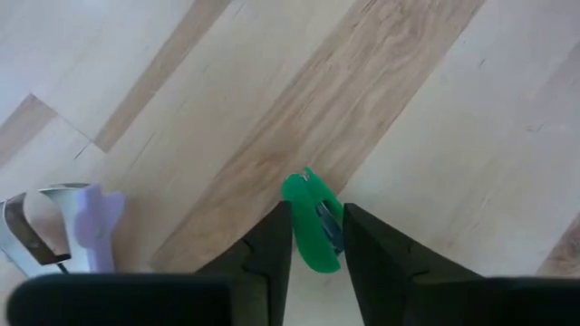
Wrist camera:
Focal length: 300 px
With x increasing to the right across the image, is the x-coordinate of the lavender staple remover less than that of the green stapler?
yes

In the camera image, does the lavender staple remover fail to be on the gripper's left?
no

